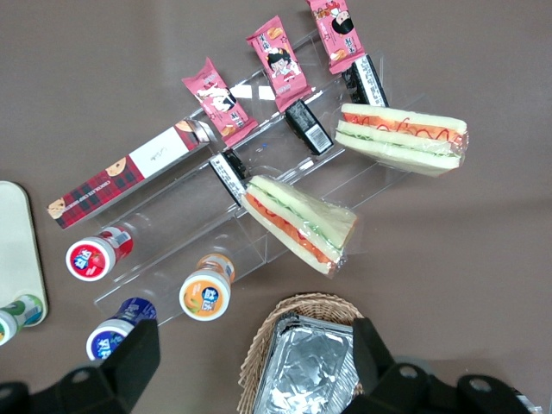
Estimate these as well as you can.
distance left right from fingers to the sandwich located at (315, 228) in cm? Roughly is fine. Measured sideways from the fingers, the position of the sandwich located at (315, 228) is 5 cm right.
How far forward, along the gripper's axis, is the sandwich located at (315, 228) from the tips of the jaws in cm? Roughly is fine. Moving straight along its axis, the tool tip reaches the level of the sandwich located at (315, 228) after 20 cm.
